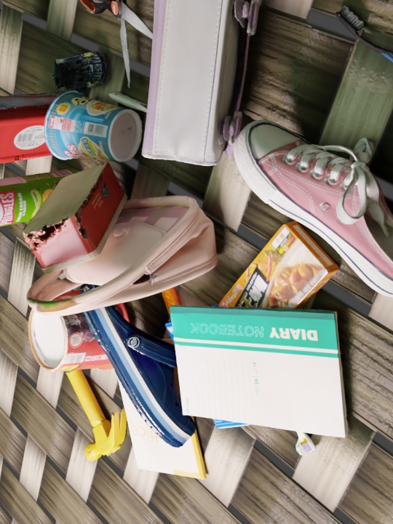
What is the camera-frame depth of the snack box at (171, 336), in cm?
86.0
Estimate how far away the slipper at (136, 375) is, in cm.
92.5
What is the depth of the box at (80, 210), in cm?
85.7
